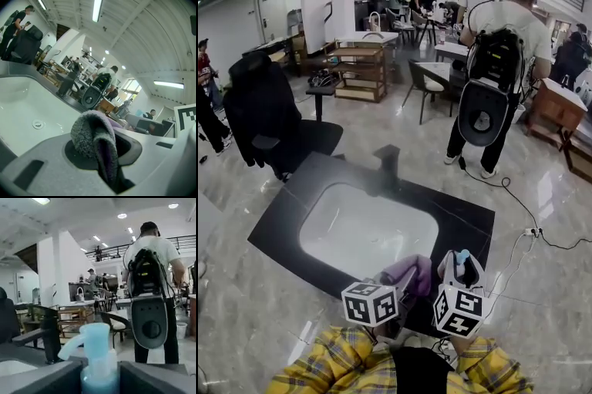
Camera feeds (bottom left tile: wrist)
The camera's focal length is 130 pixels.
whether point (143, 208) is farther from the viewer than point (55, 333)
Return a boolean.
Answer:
true
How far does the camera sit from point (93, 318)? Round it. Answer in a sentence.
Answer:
The estimated depth of point (93, 318) from the camera is 10 feet.
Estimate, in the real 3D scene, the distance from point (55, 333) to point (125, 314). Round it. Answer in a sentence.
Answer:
Taking depth into account, point (55, 333) and point (125, 314) are 5 feet apart.
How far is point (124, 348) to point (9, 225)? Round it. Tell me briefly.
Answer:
Straight-line distance, point (124, 348) to point (9, 225): 12 feet.
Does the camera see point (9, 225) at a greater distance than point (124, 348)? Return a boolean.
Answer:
true
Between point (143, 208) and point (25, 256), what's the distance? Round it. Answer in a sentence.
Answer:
The straight-line distance between point (143, 208) and point (25, 256) is 13 feet.
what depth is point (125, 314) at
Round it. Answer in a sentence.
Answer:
From where the picture was taken, point (125, 314) is about 6 feet away.
